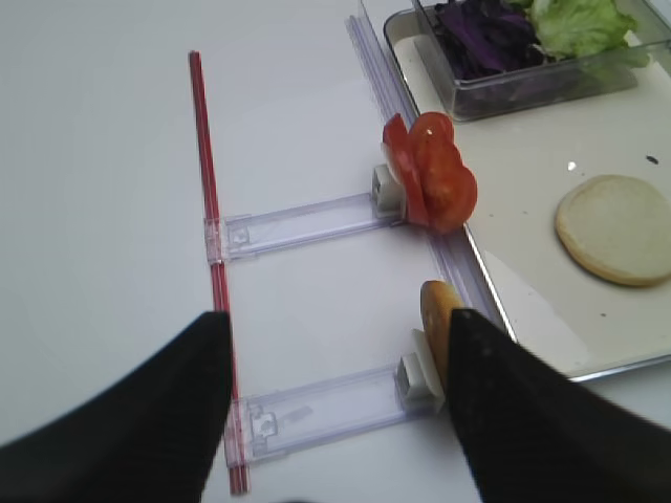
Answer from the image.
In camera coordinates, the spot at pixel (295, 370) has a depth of 344 millimetres.
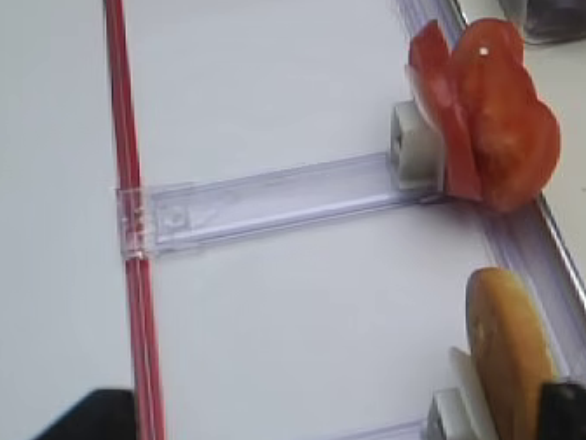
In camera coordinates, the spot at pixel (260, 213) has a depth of 410 millimetres.
